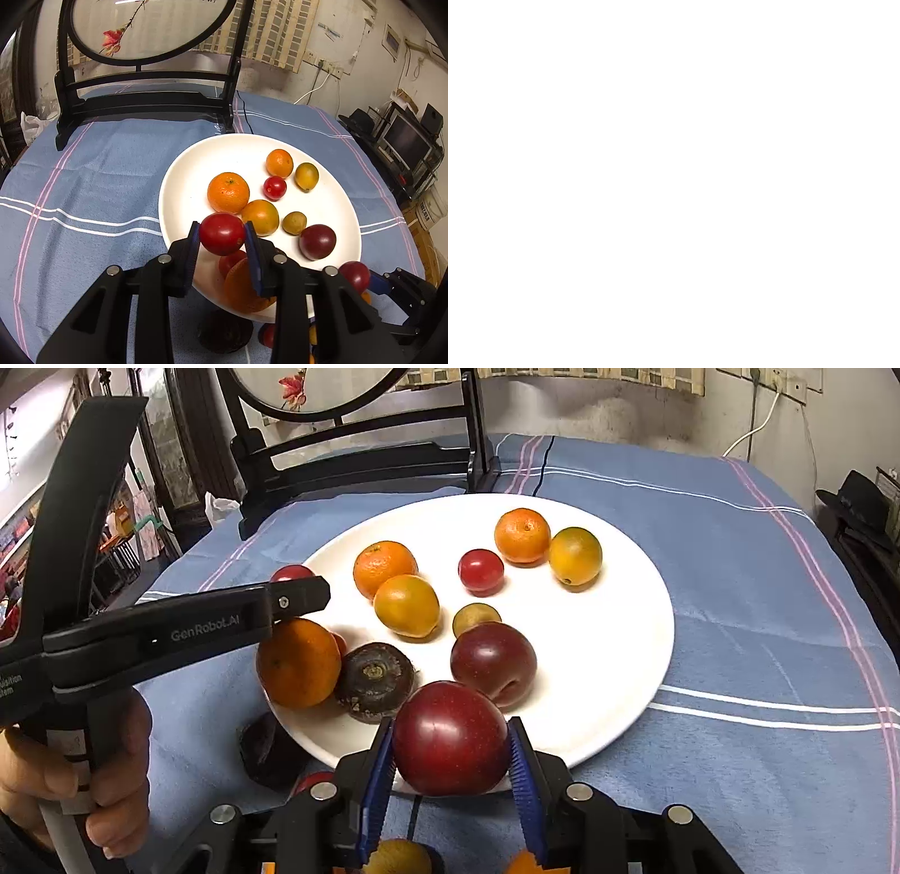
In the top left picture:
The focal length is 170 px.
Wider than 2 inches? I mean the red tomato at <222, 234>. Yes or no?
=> no
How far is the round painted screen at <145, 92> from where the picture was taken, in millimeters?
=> 263 millimeters
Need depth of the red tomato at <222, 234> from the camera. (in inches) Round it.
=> 4 inches
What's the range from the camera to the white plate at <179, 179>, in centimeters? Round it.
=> 19 centimeters
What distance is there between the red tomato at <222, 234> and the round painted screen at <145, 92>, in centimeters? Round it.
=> 29 centimeters
